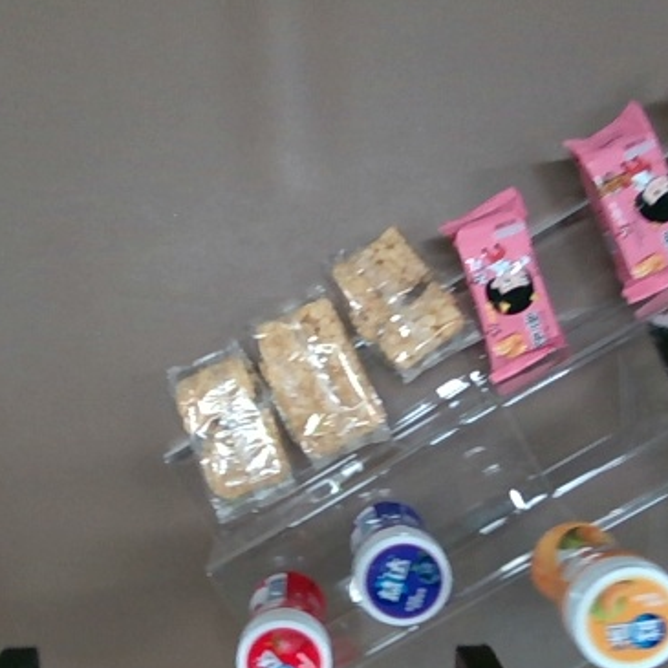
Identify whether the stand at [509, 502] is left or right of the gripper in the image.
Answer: right
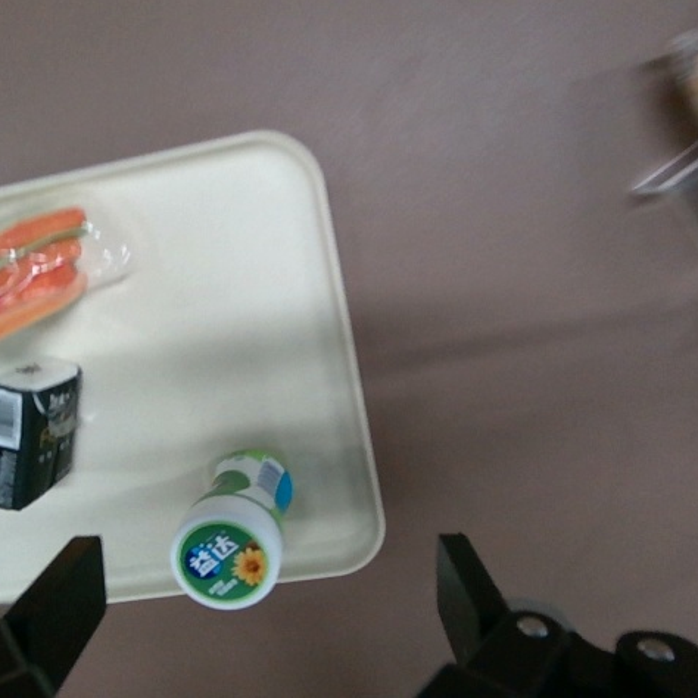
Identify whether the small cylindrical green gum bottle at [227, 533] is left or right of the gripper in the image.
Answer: left
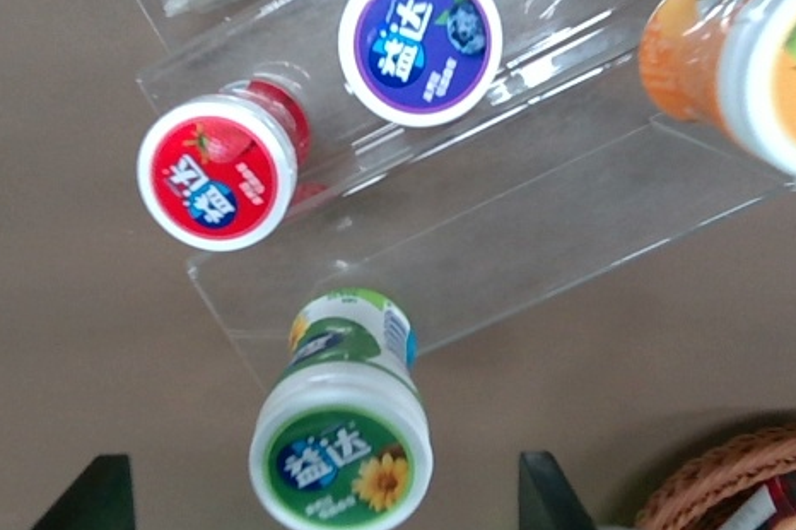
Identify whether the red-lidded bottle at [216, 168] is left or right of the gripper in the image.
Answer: left
